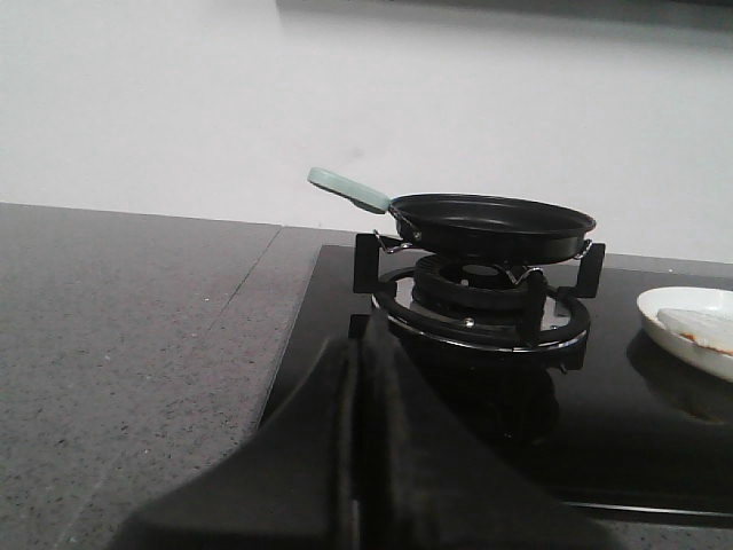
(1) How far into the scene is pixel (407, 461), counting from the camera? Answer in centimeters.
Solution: Measured from the camera, pixel (407, 461) is 7.3 centimeters away.
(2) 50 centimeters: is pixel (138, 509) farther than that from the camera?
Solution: no
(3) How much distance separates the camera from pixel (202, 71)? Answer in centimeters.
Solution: The distance from the camera to pixel (202, 71) is 69.0 centimeters.
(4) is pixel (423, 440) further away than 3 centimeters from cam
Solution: yes
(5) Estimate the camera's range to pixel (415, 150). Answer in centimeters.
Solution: Pixel (415, 150) sits 71.8 centimeters from the camera.
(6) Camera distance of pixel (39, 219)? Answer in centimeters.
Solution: The picture puts pixel (39, 219) at a depth of 68.3 centimeters.
